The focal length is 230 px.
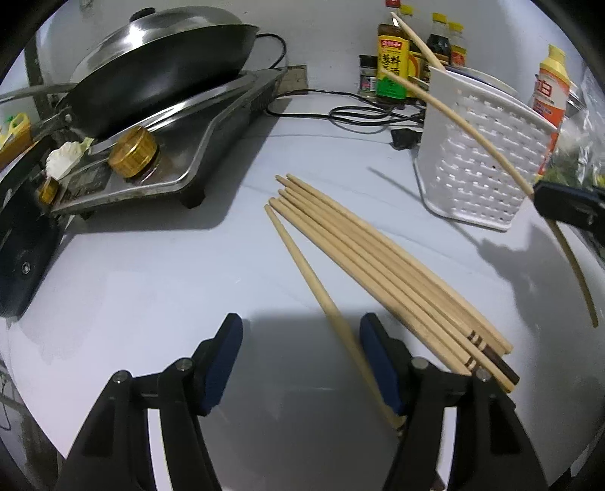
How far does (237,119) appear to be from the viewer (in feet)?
0.739

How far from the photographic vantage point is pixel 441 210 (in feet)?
0.545

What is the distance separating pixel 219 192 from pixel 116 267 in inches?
5.13

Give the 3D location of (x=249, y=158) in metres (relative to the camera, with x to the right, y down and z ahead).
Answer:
(-0.060, -0.119, 0.256)

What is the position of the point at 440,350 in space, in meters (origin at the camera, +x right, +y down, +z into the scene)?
(0.079, 0.052, 0.105)

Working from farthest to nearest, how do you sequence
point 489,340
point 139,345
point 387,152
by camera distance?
point 387,152 > point 139,345 > point 489,340

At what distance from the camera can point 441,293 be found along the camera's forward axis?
128 mm

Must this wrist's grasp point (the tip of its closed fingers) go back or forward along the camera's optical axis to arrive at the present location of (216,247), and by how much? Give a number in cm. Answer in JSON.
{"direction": "forward", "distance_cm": 4.3}

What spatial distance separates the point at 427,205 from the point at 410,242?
1.78 inches

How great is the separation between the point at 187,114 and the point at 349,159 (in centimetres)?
18.1

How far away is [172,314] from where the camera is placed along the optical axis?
0.463ft

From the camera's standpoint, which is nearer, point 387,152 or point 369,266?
point 369,266

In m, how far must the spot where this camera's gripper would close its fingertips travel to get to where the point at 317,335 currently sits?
0.015

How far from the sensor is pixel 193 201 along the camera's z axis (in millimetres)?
204

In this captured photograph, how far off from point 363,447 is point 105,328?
0.203 m

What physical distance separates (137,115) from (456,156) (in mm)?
305

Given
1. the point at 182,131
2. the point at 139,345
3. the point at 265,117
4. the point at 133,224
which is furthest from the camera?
the point at 265,117

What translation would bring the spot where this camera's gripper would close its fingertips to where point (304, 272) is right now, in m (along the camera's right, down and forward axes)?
(0.004, -0.025, 0.020)

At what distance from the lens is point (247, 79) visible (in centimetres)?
23.4

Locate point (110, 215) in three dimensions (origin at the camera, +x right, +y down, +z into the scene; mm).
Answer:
(-256, -58, 233)

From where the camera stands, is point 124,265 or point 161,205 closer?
point 124,265

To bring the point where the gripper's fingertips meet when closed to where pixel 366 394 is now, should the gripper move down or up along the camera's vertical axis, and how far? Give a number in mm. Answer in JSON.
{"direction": "down", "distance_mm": 37}

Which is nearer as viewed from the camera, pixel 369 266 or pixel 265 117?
pixel 369 266

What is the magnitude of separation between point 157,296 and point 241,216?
9.7 cm

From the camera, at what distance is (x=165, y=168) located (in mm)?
133

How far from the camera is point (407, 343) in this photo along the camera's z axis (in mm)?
115

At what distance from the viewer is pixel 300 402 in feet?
0.341
